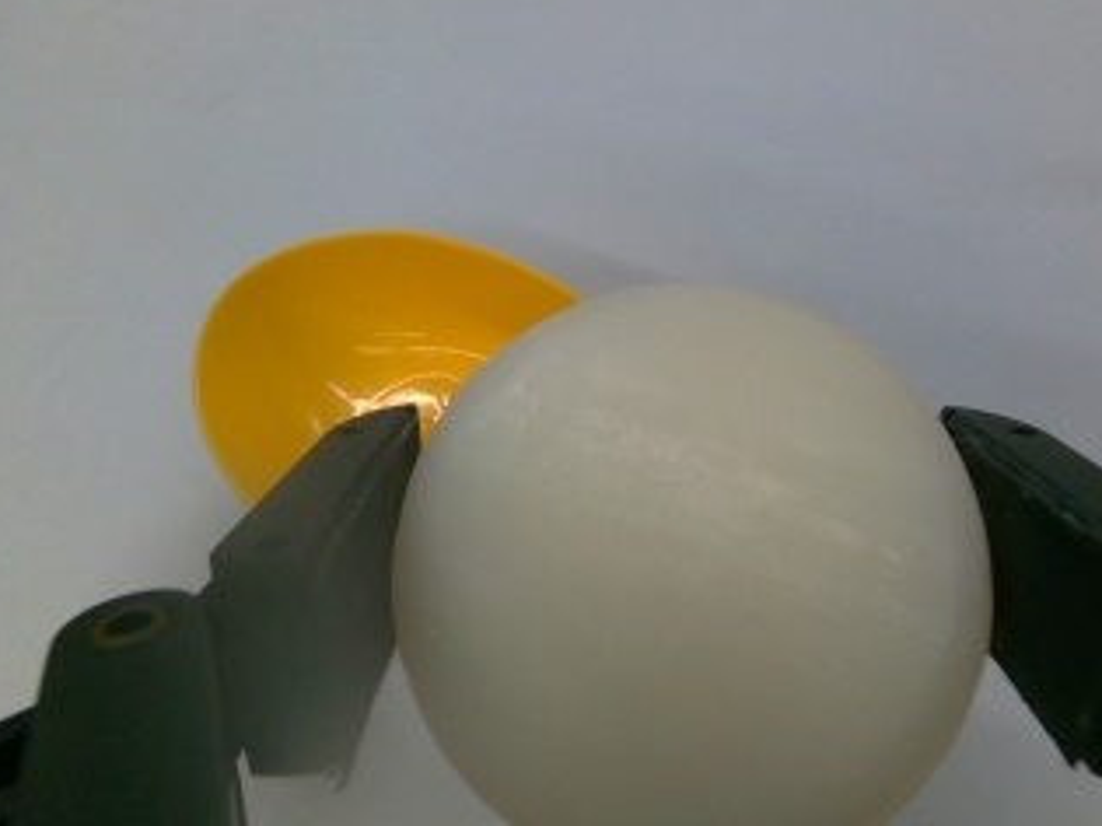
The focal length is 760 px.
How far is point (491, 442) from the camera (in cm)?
7.3
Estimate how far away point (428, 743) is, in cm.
18.6
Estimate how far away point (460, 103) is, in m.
0.267
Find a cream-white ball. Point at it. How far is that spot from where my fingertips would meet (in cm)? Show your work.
Where the fingertips would meet: pixel (671, 449), depth ≈ 11.2 cm
Cream-white ball: pixel (697, 607), depth ≈ 6.6 cm
Forward = object depth − fingertip depth = 6.6 − 11.2 = -4.6 cm
Right of the fingertips ≈ -0.1 cm
Down from the fingertips ≈ 1.1 cm
Straight-line distance = √(forward² + right² + down²) = √((-4.6)² + (-0.1)² + 1.1²) = 4.7 cm
